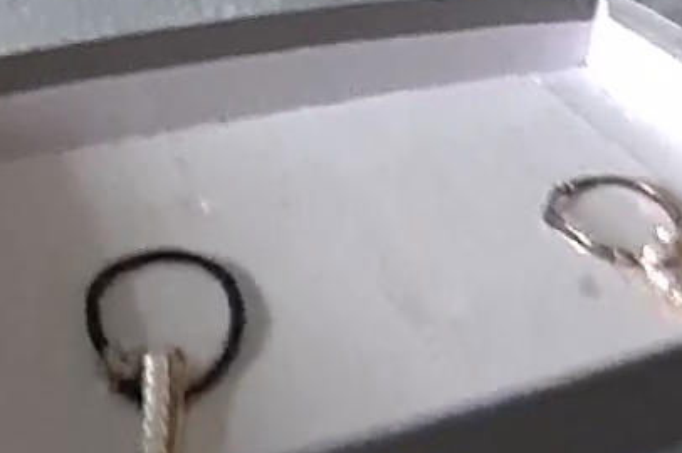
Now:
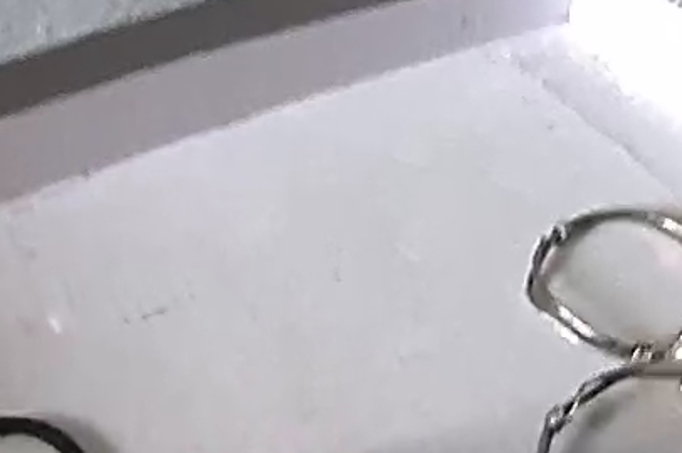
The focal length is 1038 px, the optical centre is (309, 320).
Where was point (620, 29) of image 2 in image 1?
[624, 74]
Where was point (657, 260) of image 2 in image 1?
[636, 208]
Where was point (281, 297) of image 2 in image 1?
[368, 205]
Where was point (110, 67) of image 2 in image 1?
[253, 44]
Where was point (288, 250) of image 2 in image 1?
[374, 179]
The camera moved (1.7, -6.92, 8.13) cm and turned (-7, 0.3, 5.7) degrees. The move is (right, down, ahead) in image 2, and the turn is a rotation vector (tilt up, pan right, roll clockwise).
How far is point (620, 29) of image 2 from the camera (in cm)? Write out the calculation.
Same point in image 1: (624, 74)
Lens distortion: too large to triangulate
Estimated depth ~ 28.7 cm
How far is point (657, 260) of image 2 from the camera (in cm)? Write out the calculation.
Same point in image 1: (636, 208)
Lens distortion: too large to triangulate
Estimated depth ~ 22.8 cm
